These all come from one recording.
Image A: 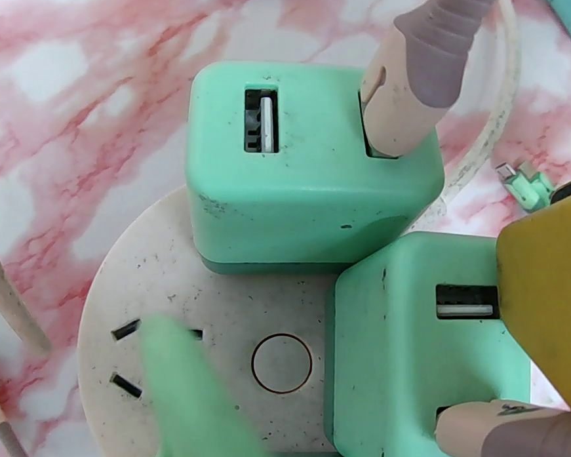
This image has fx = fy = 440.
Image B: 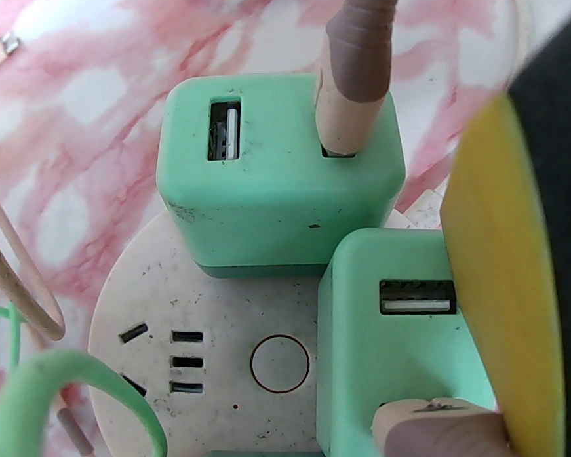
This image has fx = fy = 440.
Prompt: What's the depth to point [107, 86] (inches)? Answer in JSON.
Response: {"result_in": 6}

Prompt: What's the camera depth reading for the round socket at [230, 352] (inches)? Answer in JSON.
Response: {"result_in": 4}

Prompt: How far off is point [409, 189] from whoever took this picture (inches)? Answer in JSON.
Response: {"result_in": 6}

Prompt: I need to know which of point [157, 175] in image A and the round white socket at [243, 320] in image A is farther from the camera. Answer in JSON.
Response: {"result": "point [157, 175] in image A"}

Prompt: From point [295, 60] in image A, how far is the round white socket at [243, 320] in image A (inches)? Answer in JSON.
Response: {"result_in": 4}

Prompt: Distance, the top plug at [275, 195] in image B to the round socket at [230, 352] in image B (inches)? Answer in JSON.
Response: {"result_in": 2}

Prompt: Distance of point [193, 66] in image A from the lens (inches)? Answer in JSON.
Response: {"result_in": 6}

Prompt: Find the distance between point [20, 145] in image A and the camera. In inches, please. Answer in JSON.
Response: {"result_in": 5}

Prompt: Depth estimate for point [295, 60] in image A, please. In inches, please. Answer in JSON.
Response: {"result_in": 6}

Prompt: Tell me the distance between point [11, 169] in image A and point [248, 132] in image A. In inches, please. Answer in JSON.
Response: {"result_in": 4}

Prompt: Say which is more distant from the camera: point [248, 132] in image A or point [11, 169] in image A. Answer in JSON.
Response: {"result": "point [11, 169] in image A"}

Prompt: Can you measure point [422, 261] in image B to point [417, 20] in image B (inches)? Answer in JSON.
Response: {"result_in": 5}

